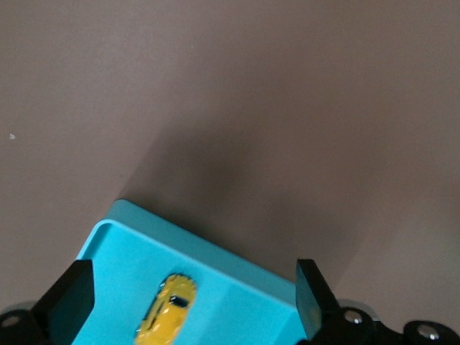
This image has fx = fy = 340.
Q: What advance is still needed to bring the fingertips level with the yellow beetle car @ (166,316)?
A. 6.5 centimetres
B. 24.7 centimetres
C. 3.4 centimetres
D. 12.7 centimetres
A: B.
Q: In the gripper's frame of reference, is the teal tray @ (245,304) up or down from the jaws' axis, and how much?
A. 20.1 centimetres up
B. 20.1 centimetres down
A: B.
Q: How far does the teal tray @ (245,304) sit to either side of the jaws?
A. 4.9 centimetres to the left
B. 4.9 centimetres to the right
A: B.
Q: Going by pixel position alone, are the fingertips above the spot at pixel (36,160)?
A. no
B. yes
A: A.
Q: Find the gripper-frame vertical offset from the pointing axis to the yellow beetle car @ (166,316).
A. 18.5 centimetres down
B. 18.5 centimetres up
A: A.
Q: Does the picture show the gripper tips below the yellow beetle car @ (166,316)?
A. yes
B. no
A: B.
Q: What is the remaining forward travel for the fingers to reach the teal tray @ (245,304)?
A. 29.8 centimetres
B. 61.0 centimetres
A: A.
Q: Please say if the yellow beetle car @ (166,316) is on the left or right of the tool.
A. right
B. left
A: B.
